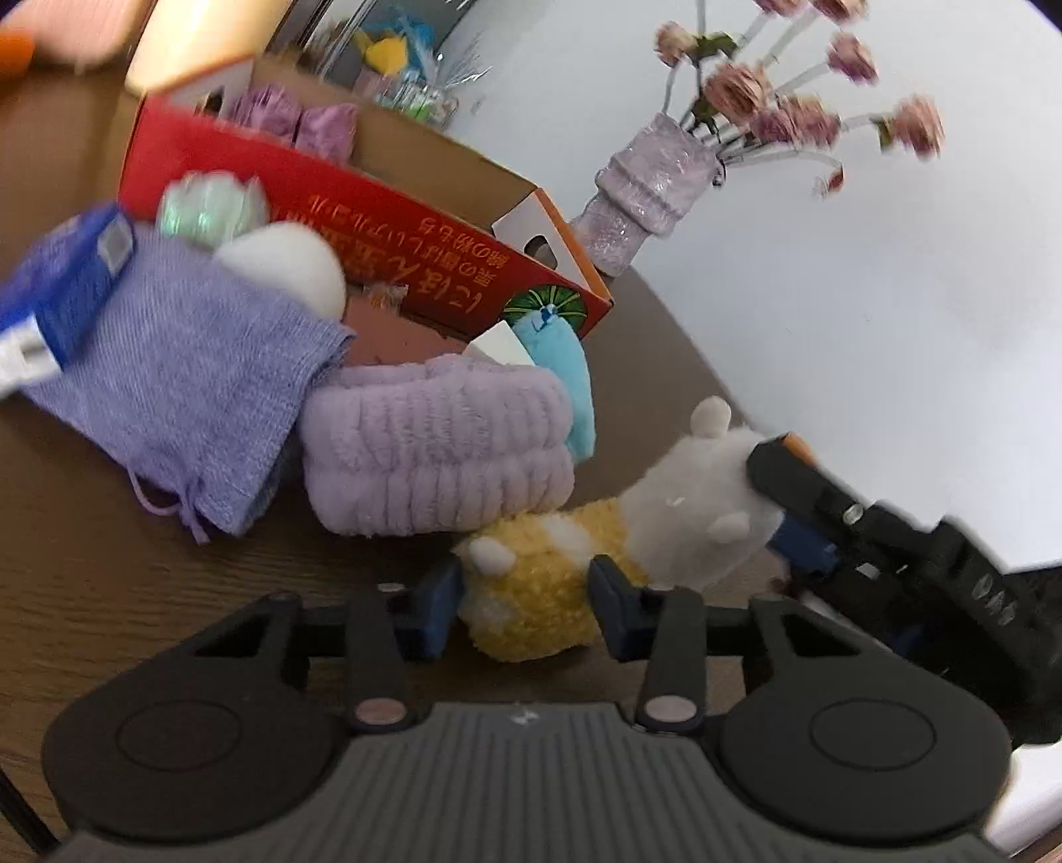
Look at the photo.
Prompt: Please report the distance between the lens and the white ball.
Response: About 17.1 cm

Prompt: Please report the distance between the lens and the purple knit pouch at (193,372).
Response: About 13.1 cm

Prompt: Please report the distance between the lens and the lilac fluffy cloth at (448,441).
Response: About 15.8 cm

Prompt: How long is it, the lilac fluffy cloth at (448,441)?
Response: About 9.1 cm

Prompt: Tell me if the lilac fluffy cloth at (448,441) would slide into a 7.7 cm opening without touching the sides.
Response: Yep

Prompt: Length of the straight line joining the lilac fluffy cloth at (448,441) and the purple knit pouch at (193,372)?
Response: About 8.8 cm

